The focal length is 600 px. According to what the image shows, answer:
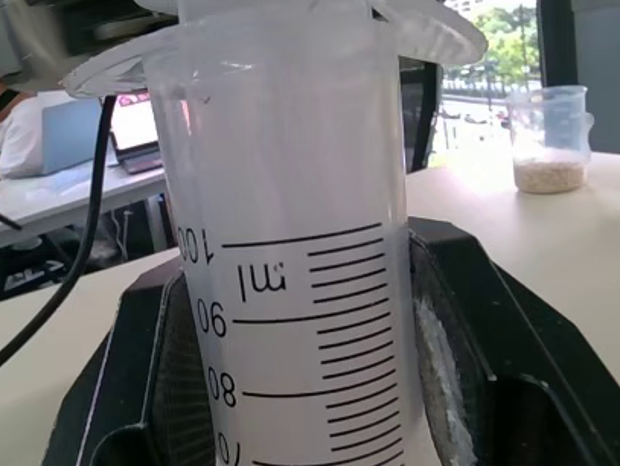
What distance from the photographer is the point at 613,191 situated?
58.3 centimetres

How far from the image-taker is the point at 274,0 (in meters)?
0.073

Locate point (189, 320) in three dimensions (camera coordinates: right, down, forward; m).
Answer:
(-0.017, 0.012, 0.084)

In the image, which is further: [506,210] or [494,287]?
[506,210]

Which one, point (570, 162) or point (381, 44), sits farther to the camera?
point (570, 162)

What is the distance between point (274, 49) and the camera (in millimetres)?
72

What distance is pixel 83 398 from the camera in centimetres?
6.4

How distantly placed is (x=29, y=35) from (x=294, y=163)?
0.138 meters

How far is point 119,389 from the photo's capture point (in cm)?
6.5

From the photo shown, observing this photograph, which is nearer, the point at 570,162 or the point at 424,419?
the point at 424,419

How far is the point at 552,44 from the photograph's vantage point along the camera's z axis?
90.7 centimetres

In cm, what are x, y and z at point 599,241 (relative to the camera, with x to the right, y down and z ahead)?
(21.5, 0.6, 47.4)

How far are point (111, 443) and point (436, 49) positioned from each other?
6.9cm

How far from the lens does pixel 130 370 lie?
0.221 feet

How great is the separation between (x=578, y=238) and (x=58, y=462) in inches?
19.23

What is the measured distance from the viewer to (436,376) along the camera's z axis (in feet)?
0.258

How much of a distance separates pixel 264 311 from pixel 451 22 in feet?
0.158
